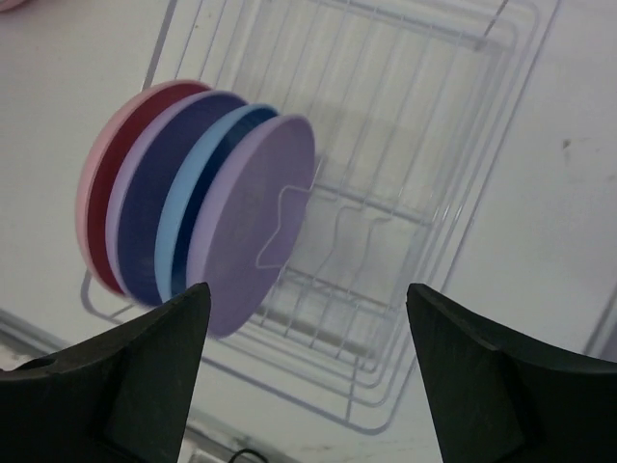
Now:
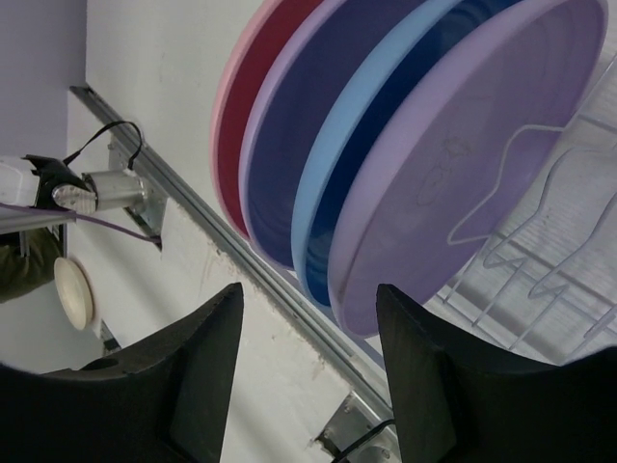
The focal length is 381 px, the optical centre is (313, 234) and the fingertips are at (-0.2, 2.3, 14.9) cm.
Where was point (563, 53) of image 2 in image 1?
[296, 145]
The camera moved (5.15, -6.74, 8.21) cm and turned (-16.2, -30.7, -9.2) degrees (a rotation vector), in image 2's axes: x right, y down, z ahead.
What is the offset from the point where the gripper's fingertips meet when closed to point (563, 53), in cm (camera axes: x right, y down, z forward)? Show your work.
In image 1: (296, 145)
Lens distortion: too large to triangulate
Depth ~ 17.2 cm
Right of the camera ~ 11.5 cm
Down from the camera ~ -8.3 cm
Offset = (right, down, depth) - fingertips = (11.5, -8.3, 17.2) - (-0.2, 2.3, 14.9) = (11.7, -10.6, 2.3) cm
Would closing now pinch that exact spot? no
